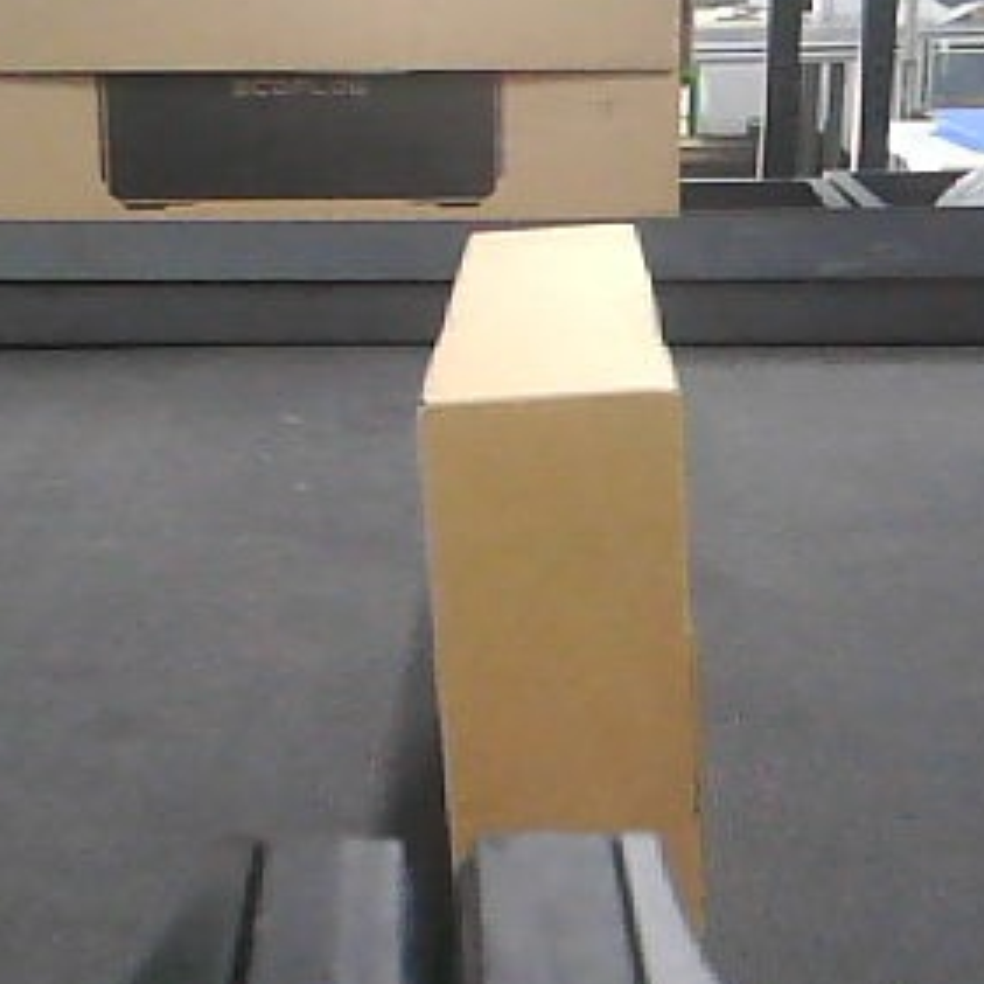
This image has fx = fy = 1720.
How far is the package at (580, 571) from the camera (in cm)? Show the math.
True span ≈ 5.4 cm
Edges: (429, 580), (688, 566)
Span in pixels = sqrt((688 - 429)^2 + (580 - 566)^2) = 259 px
Depth = focal length * true span / span in pixels = 1720 * 5.4 / 259 = 35.9 cm
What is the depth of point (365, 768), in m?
0.523
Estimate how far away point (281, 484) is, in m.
0.798
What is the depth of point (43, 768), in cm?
52.9
